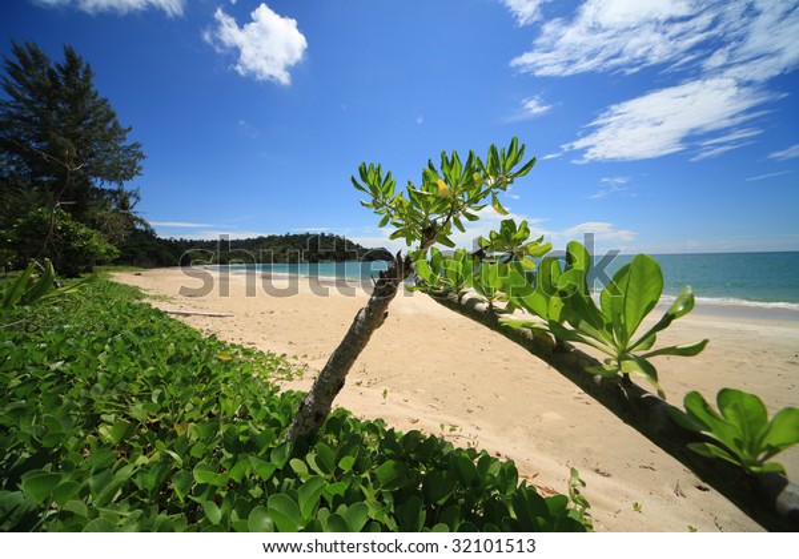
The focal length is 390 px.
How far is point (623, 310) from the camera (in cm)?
55.3
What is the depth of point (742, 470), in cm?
49.1
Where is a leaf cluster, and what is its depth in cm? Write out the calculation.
Pixel: (609, 313)
Edge pixels: (521, 286), (705, 345)
Apparent size = sqrt((705 - 521)^2 + (345 - 286)^2) = 193 px
Actual size ≈ 28.0 cm
Depth = focal length * actual size / apparent size = 390 * 28.0 / 193 = 56.6 cm
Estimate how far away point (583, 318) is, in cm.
56.8
